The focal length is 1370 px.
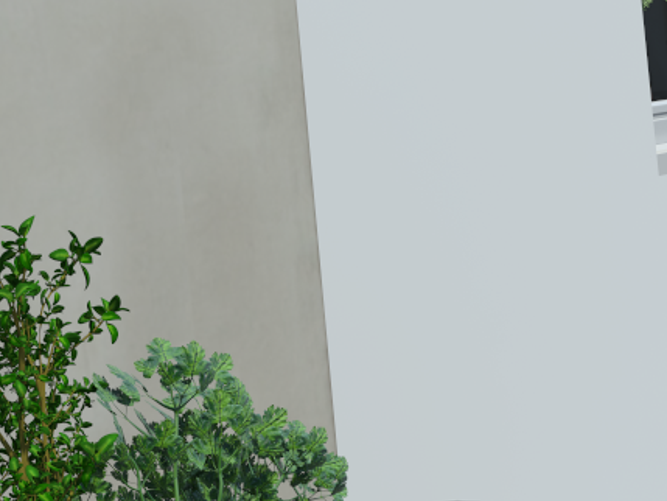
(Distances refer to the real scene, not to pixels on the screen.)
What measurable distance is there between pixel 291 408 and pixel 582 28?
895 millimetres

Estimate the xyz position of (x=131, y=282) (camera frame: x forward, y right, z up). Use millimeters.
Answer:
(1678, -245, -38)

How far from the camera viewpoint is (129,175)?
167cm

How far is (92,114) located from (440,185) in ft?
2.24

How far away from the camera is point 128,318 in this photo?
1.68 m

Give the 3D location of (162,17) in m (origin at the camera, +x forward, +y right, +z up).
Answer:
(1.68, -0.21, 0.29)

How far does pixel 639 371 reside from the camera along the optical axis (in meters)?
2.46

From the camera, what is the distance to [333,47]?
1980 millimetres

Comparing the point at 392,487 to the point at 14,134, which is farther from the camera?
the point at 392,487

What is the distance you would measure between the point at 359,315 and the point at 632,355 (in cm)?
63

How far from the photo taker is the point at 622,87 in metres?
2.41

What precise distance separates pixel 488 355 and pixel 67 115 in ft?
2.90

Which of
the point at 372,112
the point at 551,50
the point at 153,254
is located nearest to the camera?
the point at 153,254

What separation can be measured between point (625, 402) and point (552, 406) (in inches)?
7.3

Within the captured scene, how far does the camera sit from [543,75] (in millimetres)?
2275

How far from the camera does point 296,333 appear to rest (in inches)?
72.8

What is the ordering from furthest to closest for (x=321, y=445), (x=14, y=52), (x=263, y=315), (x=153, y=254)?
(x=263, y=315)
(x=153, y=254)
(x=14, y=52)
(x=321, y=445)

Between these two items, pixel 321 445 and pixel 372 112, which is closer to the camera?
pixel 321 445

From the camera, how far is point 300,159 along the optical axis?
184cm

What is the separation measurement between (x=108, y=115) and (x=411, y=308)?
0.65m

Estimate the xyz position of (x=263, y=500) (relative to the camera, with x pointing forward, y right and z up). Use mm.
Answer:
(697, -35, -119)

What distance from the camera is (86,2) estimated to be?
1.61m

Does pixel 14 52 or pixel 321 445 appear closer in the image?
pixel 321 445
